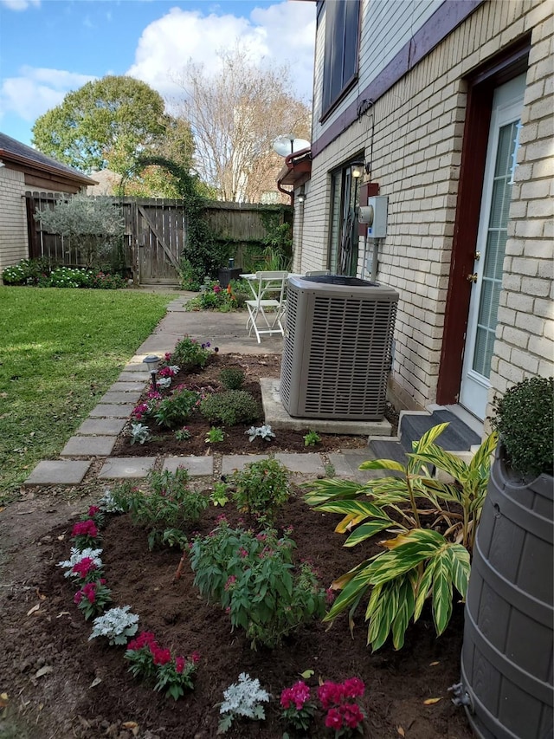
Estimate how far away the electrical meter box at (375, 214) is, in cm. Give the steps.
Opposite edges: (374, 196), (372, 239)
Physical size ~ 38.3 cm
Size in pixels = sqrt((374 - 372)**2 + (239 - 196)**2) = 43 px
Focal length ~ 540 px
Distance from the camera = focal length * physical size / size in pixels = 540 * 38.3 / 43 = 481.0 cm
